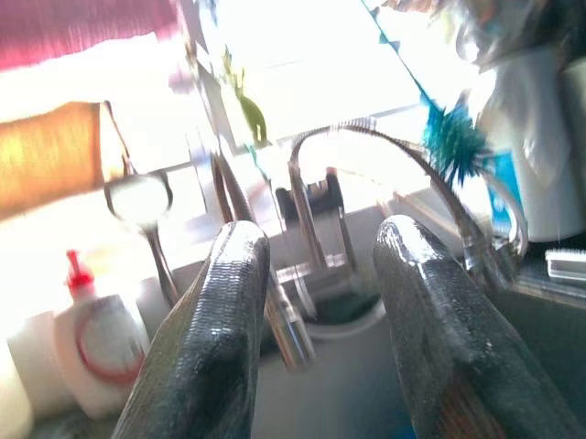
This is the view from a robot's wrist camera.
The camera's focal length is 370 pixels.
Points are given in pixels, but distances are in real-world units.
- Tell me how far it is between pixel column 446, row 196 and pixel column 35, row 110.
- Close to 0.472 m.
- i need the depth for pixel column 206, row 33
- About 0.471 m from the camera.
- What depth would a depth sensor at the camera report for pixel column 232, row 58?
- 0.472 m, roughly.
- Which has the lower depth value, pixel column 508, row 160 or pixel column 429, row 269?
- That would be pixel column 429, row 269.
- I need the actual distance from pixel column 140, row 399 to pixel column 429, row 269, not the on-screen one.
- 0.055 m or so.
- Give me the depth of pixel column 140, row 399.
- Estimated at 0.054 m.
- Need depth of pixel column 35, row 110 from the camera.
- Depth: 0.428 m.
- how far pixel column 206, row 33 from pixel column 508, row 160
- About 0.422 m, straight-line.
